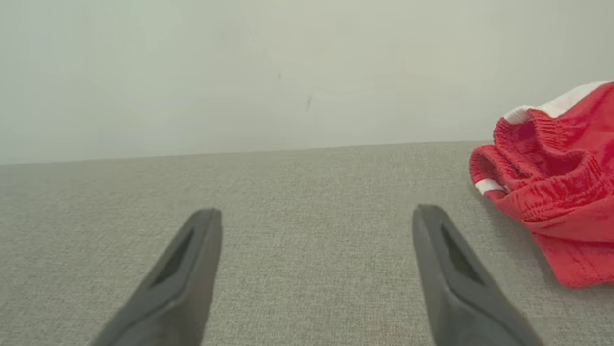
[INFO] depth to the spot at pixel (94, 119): 27.1 in
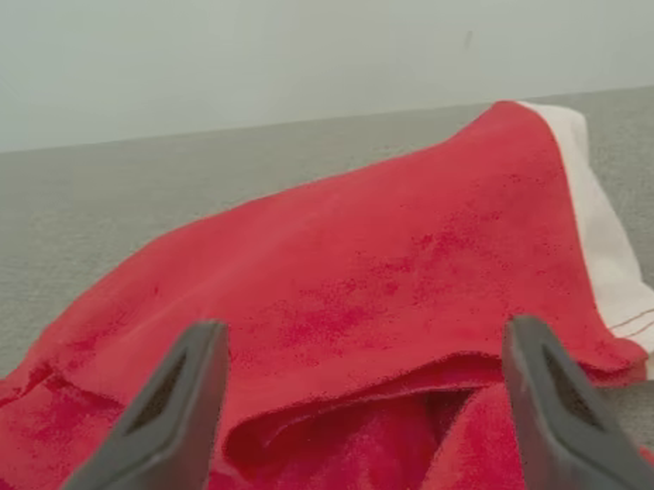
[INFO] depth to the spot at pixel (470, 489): 5.5 in
